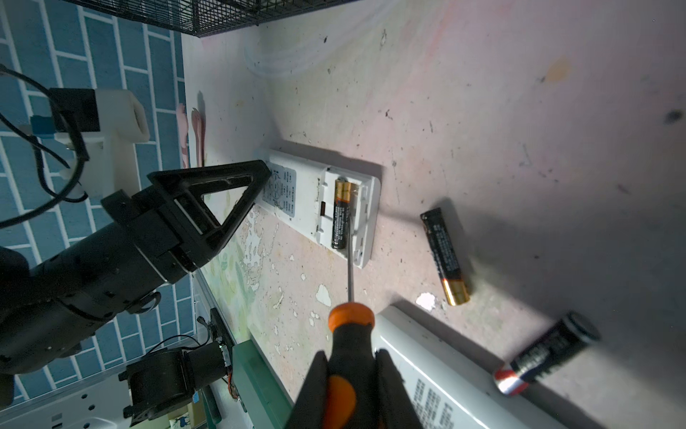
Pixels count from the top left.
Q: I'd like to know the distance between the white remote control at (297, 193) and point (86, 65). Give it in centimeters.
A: 53.3
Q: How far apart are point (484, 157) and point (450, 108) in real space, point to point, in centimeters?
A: 2.7
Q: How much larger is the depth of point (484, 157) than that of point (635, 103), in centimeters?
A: 3.1
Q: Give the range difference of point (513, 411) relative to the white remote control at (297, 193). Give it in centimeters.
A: -8.8
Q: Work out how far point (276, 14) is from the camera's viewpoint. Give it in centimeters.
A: 19.8
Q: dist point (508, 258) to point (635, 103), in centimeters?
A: 5.9
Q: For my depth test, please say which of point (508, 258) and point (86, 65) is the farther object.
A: point (86, 65)
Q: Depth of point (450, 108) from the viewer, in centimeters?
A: 11.1
